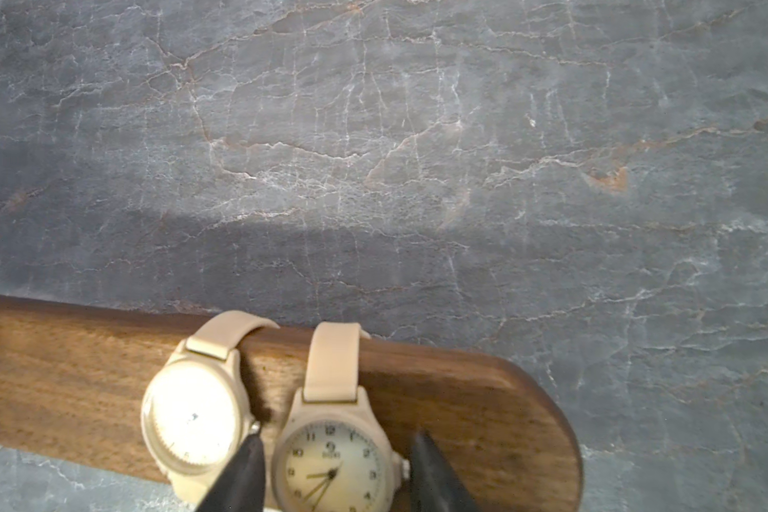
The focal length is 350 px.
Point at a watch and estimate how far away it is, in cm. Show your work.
Pixel: (340, 471)
Opposite edges: (288, 416), (398, 454)
Size in the image = sqrt((398 - 288)^2 + (454 - 416)^2) = 116 px
Actual size: about 2.7 cm
Distance from the camera = focal length * actual size / size in the image = 350 * 2.7 / 116 = 8.1 cm
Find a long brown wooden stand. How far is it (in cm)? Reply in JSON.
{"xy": [55, 368], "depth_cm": 12.0}
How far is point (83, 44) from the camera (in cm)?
27.6
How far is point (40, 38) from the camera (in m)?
0.288
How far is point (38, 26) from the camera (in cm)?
29.1
